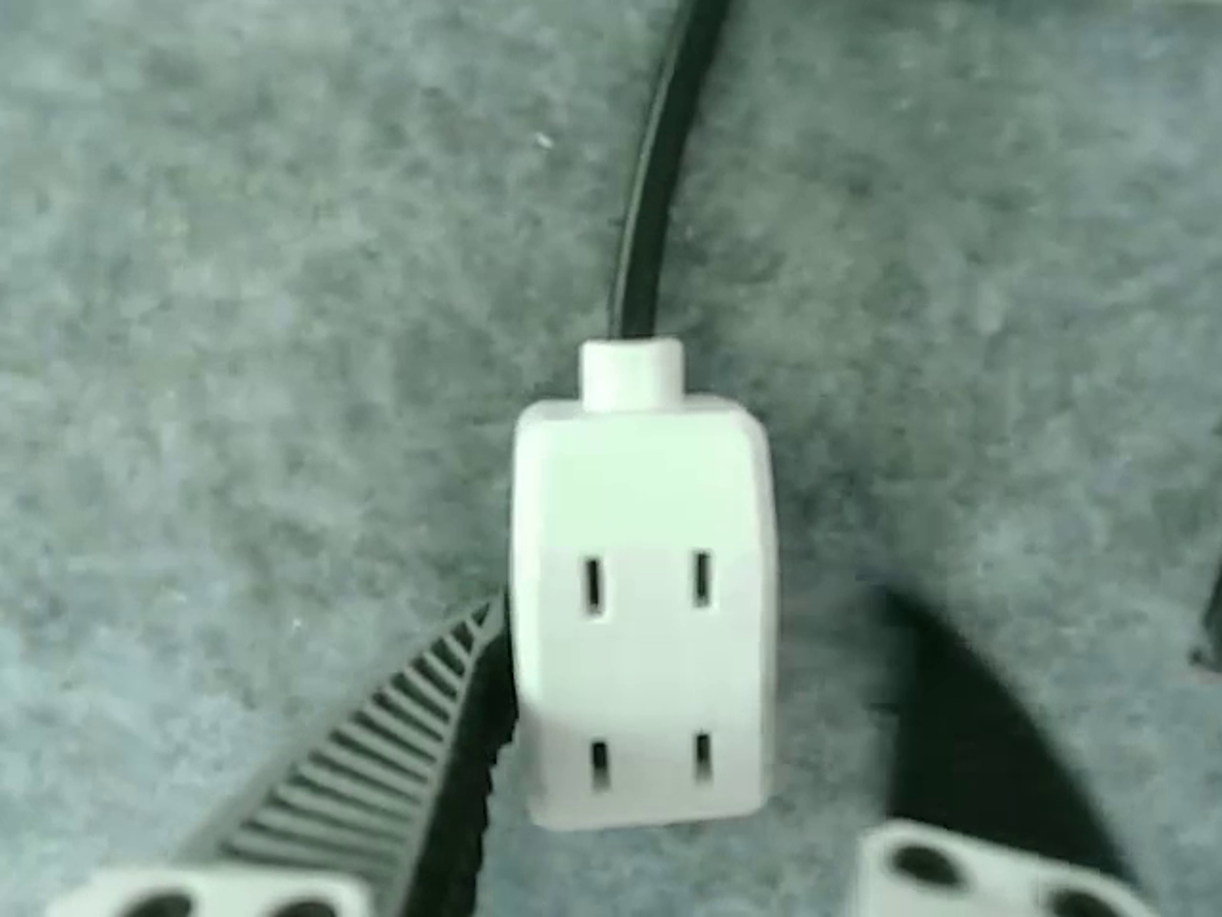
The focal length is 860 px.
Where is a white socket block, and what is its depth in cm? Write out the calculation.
Location: (642, 577)
Opposite edges: (644, 341), (644, 824)
Span in the image = 824 - 341 = 483 px
True span ≈ 5.5 cm
Depth = focal length * true span / span in the image = 860 * 5.5 / 483 = 9.8 cm
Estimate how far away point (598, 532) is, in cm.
9.2
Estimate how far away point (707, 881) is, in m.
0.143
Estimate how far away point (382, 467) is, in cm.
11.4
